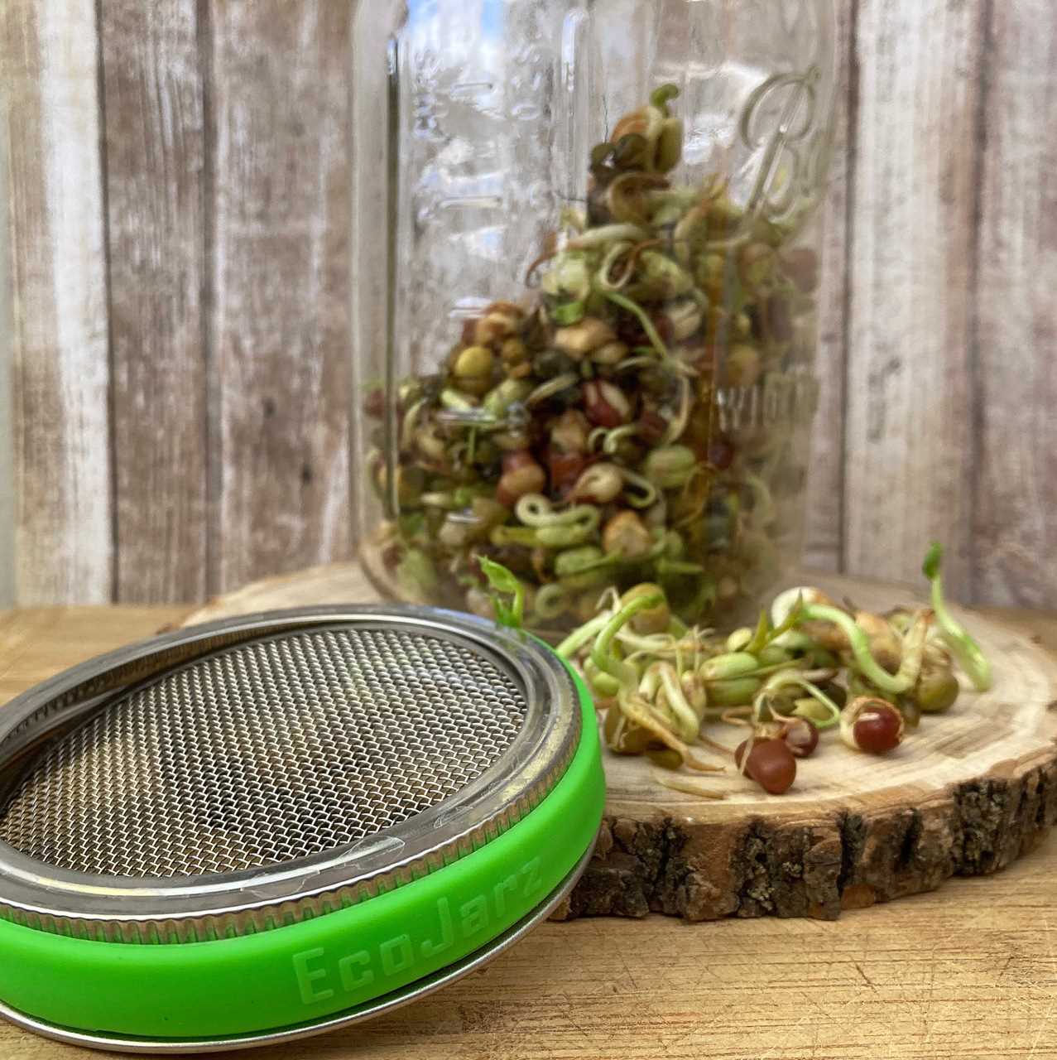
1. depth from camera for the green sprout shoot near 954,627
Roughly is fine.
0.30m
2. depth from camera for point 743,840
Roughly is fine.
0.25m
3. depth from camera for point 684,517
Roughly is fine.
0.32m
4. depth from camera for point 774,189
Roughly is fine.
0.32m
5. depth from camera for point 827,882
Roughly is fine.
0.25m
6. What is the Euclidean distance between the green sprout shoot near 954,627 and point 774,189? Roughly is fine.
0.09m
